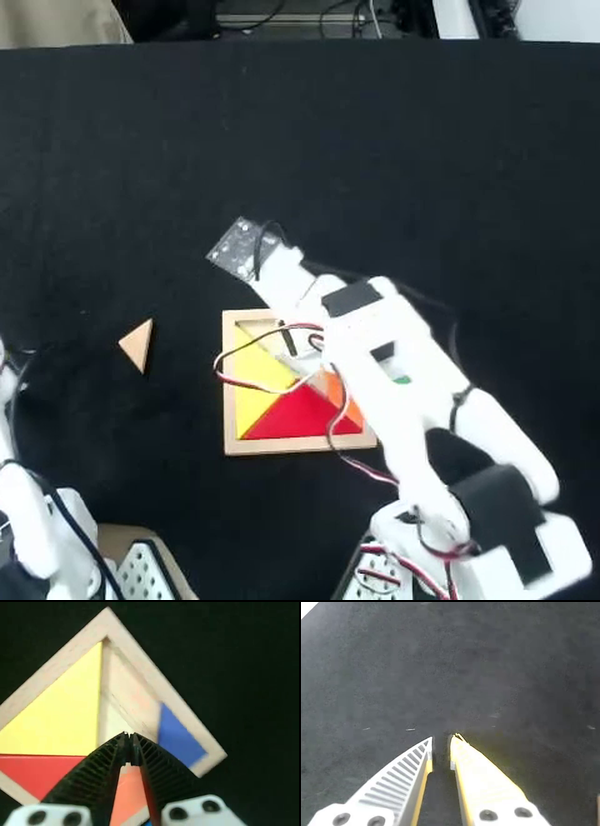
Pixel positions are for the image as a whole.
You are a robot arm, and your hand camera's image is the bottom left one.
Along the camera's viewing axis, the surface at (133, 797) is 15.1 cm out.
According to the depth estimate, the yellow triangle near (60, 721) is 13.1 cm from the camera.
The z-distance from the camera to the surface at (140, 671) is 12.9 cm.
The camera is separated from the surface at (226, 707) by 14.4 cm.
